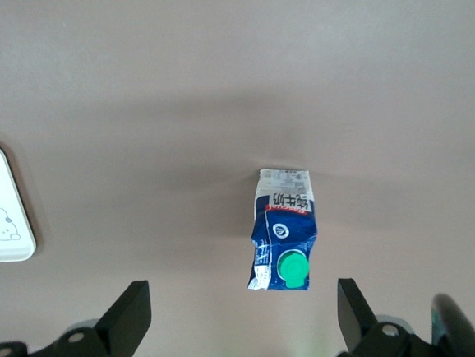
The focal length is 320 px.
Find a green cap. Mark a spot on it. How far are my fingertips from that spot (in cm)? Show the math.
Where the fingertips would meet: pixel (243, 284), depth: about 16.4 cm
Green cap: pixel (292, 263), depth: about 32.5 cm
Ahead = object depth - fingertip depth = 32.5 - 16.4 = 16.1 cm
Right of the fingertips: about 4.0 cm
Down from the fingertips: about 3.8 cm
Distance = sqrt(ahead^2 + right^2 + down^2) = sqrt(16.1^2 + 4.0^2 + 3.8^2) = 17.0 cm
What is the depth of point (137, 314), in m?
0.134
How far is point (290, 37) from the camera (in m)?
0.438
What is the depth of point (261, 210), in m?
0.367
